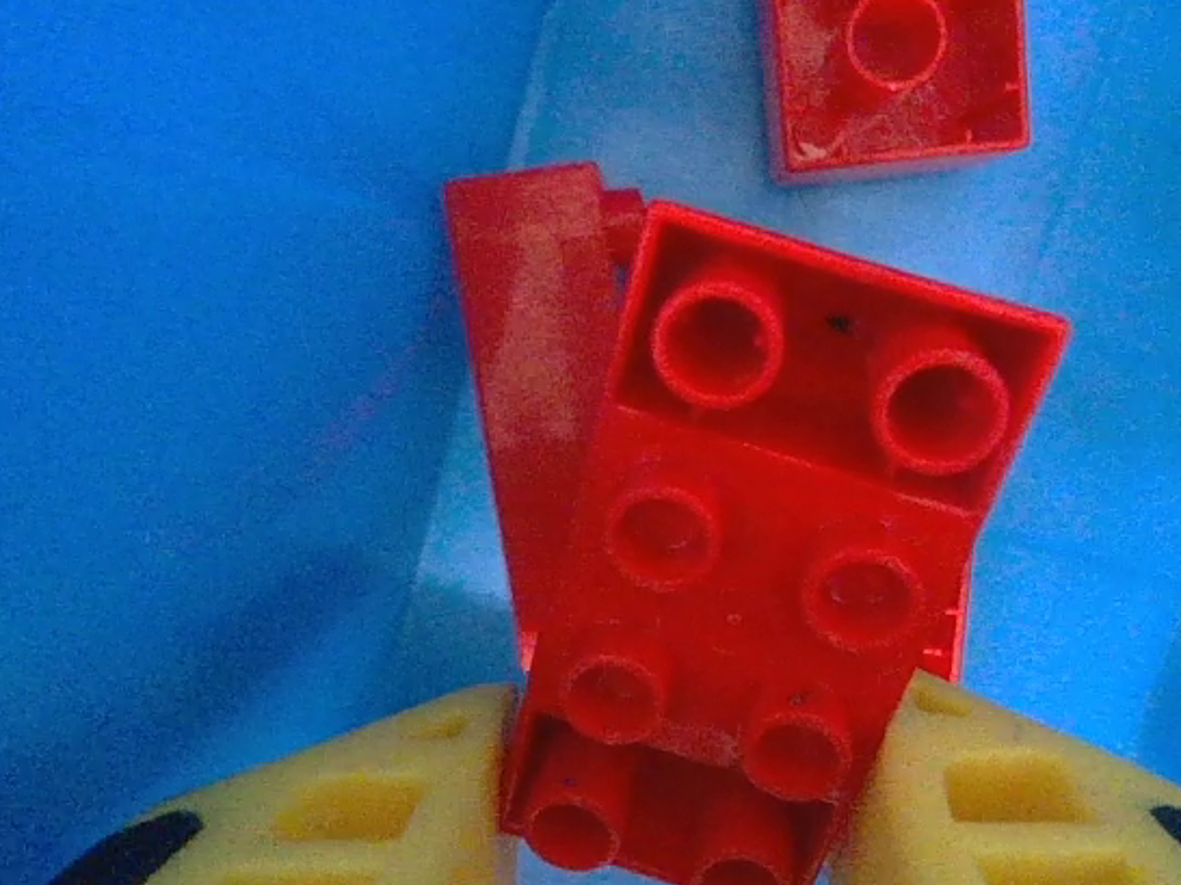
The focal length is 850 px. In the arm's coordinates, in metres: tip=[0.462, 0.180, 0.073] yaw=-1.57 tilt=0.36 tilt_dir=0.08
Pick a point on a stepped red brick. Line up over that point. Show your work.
Stepped red brick: pixel (758, 593)
Where the gripper would land: (672, 719)
Offset right in the image ≈ 0.008 m
Offset up in the image ≈ 0.020 m
Image right, in the arm's axes = (cos(yaw), sin(yaw)) = (cos(-1.57), sin(-1.57)) = (0.001, -1.000)
Image up, in the arm's axes = (-sin(yaw), cos(yaw)) = (1.000, 0.001)
Move = offset right · image right + offset up · image up = 0.008 · (0.001, -1.000) + 0.020 · (1.000, 0.001) = (0.020, -0.008) m
Goal = tip + move = (0.462, 0.180) + (0.020, -0.008) = (0.482, 0.172) m
Length of the move = √(0.020² + (-0.008)²) = 0.022 m
Lined up already (within 0.02 m)? 0.022 ≥ 0.02, so no
